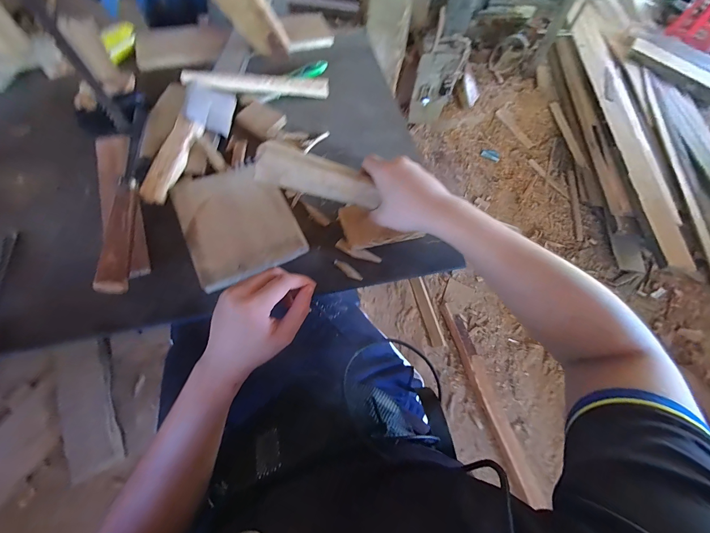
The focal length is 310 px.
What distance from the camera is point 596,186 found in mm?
1448

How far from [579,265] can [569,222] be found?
204mm

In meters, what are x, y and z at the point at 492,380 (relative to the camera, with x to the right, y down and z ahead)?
(0.481, 0.399, 1.101)

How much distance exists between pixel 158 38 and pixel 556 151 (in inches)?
67.40

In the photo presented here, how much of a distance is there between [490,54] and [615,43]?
2.512 ft

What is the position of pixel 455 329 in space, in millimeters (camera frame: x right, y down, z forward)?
(371, 233, 1155)

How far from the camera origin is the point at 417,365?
110.4 centimetres

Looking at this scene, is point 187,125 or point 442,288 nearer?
point 187,125

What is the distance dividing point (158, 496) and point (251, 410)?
12.7 cm

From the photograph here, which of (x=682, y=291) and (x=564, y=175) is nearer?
(x=682, y=291)

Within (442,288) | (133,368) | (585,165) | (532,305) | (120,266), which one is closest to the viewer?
(532,305)

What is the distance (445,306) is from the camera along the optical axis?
1.20 metres

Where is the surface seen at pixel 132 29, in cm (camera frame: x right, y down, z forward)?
(-43.3, -46.2, 61.5)

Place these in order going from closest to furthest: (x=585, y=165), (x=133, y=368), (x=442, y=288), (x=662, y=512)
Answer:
(x=662, y=512) → (x=133, y=368) → (x=442, y=288) → (x=585, y=165)

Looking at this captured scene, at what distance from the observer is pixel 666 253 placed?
44.55 inches

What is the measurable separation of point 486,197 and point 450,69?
1.865 ft

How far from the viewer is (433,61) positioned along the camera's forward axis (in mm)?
1274

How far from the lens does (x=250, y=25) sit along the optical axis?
0.52 meters

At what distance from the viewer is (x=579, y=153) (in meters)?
1.52

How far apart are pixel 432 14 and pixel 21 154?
1.30 meters

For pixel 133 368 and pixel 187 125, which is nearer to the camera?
pixel 187 125

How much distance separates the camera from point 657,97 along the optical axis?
163.7 cm

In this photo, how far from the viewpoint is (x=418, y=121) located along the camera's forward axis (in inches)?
61.53
